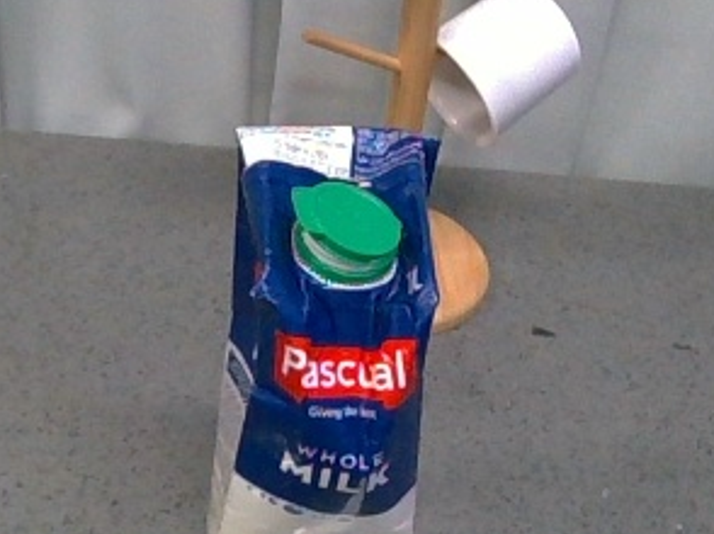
1. How far off is the point at [472, 93] from whoever took this picture? In cm, please.
Estimated at 55.4 centimeters.
2. how far away is the point at [81, 375] from the camera in this shot
In cm, please.
That's 49.3 centimeters.
3. What distance separates the point at [358, 467] from the point at [81, 375]? In cm, please.
Around 24.5 centimeters.
4. camera to the point at [372, 166] distance pls
In cm, please.
30.7 centimeters from the camera.
5. Let me check the distance from the point at [656, 343] to the point at [530, 69]. In cm, please.
Somewhere around 17.8 centimeters.
6. Tell me the distance between the camera and the point at [530, 69]. In cm, please.
Depth: 52.7 centimeters.
